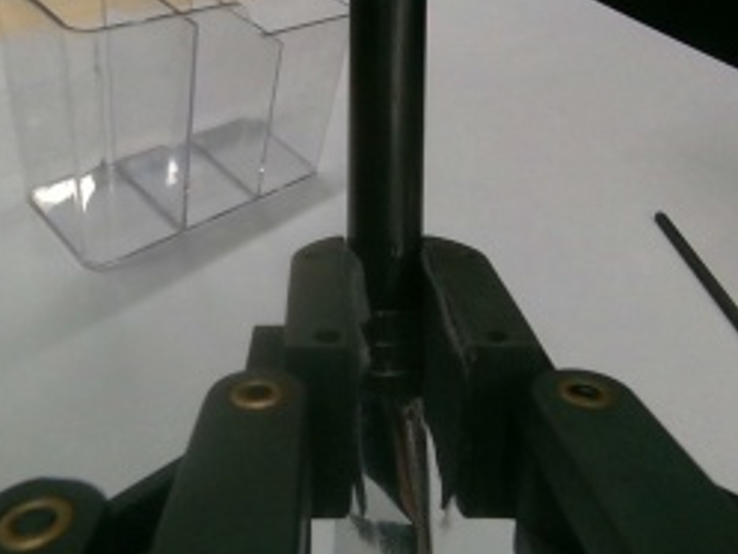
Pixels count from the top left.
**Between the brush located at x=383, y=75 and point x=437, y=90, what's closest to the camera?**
the brush located at x=383, y=75

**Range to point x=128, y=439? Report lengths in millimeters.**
approx. 202 mm

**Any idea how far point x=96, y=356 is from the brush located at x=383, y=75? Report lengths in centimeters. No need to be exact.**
approx. 18 cm

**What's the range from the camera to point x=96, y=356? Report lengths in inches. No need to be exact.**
approx. 9 in

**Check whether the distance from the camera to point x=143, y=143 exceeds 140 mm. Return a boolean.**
true

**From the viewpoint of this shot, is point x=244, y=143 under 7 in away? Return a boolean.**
false

